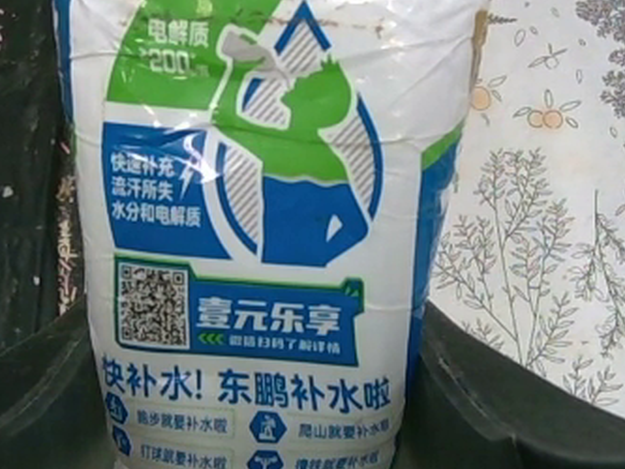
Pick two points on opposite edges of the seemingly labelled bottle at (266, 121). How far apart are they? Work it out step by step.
Actual span: about 4.9 cm
Edge pixels: (74, 121), (462, 121)
Span in the image = 462 - 74 = 388 px
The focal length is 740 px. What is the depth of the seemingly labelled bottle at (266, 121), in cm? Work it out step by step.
Distance = focal length * actual span / span in the image = 740 * 4.9 / 388 = 9.3 cm
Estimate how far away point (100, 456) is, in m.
0.099
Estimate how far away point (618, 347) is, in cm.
32.1
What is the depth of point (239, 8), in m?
0.086
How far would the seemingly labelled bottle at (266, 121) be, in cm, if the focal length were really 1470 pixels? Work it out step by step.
Distance = focal length * actual span / span in the image = 1470 * 4.9 / 388 = 18.6 cm
